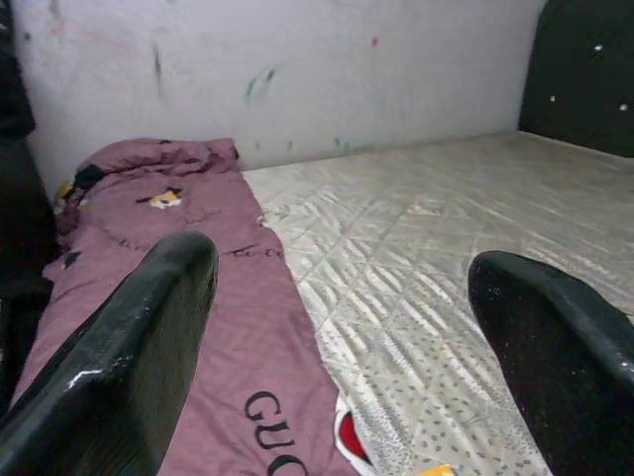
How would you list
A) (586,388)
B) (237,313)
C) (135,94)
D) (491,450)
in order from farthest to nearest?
(135,94)
(237,313)
(491,450)
(586,388)

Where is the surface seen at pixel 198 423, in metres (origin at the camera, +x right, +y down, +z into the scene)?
(-0.142, 0.222, 0.476)

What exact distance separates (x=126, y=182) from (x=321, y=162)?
2.126ft

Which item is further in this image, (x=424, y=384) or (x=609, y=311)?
(x=424, y=384)

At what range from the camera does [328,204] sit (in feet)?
3.63

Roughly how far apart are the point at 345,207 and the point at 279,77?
1.841 feet

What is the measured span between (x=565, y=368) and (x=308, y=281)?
0.71m

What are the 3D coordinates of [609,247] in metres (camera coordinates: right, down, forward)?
(0.622, 0.023, 0.853)

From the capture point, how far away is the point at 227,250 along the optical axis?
2.784 ft

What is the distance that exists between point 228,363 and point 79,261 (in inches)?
18.61

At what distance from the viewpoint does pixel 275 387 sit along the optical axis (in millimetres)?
515

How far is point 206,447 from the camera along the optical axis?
1.467ft

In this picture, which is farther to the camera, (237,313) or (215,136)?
(215,136)

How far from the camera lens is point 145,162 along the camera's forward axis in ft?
3.99

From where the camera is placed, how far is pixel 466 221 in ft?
3.24

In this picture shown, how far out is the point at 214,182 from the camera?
1189 mm

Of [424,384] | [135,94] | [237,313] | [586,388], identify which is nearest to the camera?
[586,388]

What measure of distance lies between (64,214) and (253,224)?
0.63 metres

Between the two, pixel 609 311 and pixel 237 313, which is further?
pixel 237 313

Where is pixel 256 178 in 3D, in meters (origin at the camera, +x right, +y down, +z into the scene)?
(-0.205, -0.193, 1.329)

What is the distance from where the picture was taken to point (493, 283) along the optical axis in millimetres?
91

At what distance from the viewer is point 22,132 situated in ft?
3.02

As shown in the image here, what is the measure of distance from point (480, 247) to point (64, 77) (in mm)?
1195
